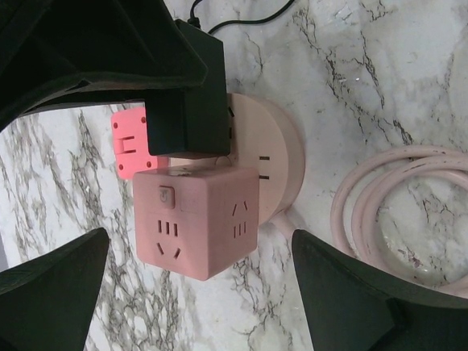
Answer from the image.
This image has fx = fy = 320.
Query: The gripper tips — how far from the pink socket cube @ column 197, row 213 (mm)?
Result: 25 mm
